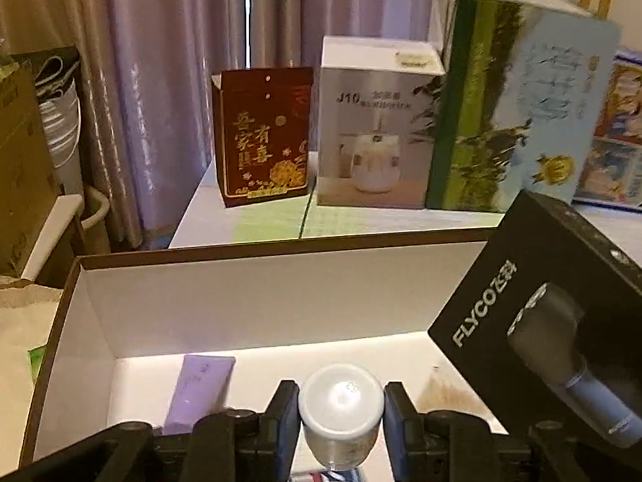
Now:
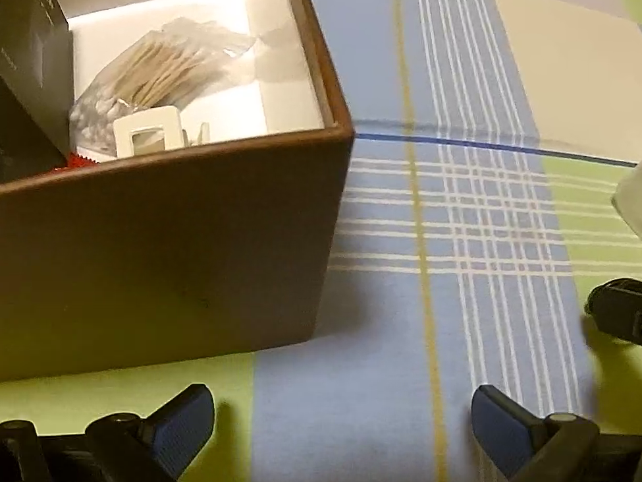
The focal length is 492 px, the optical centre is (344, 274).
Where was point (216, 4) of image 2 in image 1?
hidden
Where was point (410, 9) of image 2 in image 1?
hidden
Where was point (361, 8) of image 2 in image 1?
hidden
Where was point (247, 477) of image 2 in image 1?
out of view
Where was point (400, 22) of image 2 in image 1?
hidden
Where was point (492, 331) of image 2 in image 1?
out of view
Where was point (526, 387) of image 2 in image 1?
out of view
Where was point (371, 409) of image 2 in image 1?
out of view
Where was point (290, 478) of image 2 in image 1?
out of view
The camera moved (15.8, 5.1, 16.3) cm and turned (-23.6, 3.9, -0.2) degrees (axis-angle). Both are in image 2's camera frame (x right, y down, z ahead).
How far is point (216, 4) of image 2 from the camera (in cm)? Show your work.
Same point in image 1: hidden, so can't triangulate
Depth by eye ≈ 27.1 cm
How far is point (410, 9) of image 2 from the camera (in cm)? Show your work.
Same point in image 1: hidden, so can't triangulate
Depth by eye ≈ 29.0 cm
